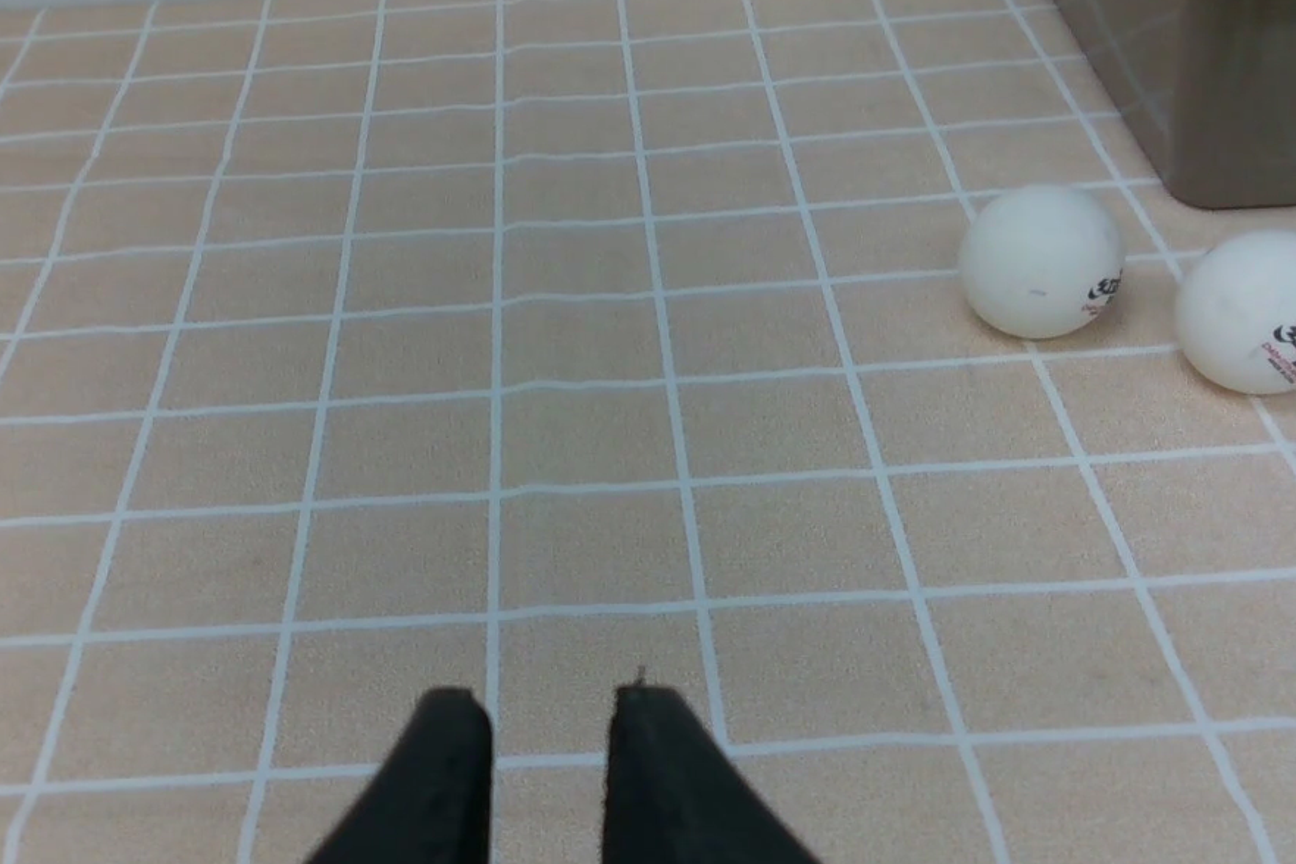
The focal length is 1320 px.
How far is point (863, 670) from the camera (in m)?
0.285
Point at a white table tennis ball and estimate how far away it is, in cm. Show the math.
Position in the image: (1268, 293)
Endpoints: (1267, 231), (1267, 394)
Apparent span = 394 - 231 = 163 px
Actual span ≈ 3.9 cm
Distance = focal length * actual span / apparent span = 1320 * 3.9 / 163 = 31.6 cm
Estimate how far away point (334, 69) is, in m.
0.503
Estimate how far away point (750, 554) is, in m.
0.311
